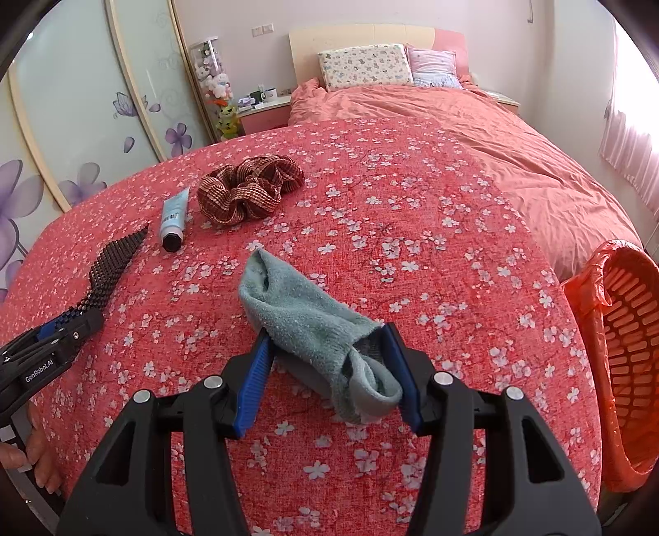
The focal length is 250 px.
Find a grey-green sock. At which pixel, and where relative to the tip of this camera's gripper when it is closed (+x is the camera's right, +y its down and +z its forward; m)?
(301, 313), offset (-0.013, -0.017, -0.022)

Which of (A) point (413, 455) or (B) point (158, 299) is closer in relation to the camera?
(A) point (413, 455)

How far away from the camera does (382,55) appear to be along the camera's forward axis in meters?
1.33

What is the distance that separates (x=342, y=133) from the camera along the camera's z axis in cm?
29.7

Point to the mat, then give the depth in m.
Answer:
(111, 268), 0.177 m

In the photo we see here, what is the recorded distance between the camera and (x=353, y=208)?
19.2 cm

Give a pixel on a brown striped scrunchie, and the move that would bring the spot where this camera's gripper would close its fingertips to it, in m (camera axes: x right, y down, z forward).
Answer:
[247, 190], offset (-0.062, -0.095, 0.047)

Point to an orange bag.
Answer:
(626,371)

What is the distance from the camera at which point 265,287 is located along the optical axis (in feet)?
0.42

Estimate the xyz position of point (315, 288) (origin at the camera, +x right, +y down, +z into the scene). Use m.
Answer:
(-0.007, 0.009, 0.121)

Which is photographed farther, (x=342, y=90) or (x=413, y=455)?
(x=342, y=90)

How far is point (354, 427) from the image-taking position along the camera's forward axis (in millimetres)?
98

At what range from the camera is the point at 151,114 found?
1064mm

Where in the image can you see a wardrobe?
(62, 124)

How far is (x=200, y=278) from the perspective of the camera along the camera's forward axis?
0.17 m

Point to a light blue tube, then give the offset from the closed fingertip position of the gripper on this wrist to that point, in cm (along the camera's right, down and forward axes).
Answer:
[174,215], offset (-14.1, -8.5, 6.6)

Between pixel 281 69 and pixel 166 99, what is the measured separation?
3.014 ft

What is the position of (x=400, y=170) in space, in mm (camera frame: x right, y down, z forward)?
(67, -93, 221)

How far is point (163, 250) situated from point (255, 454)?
18.6 cm

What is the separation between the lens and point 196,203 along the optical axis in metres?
0.24

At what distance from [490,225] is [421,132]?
7.32 inches

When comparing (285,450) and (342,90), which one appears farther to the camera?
(342,90)

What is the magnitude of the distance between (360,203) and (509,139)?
114.5cm
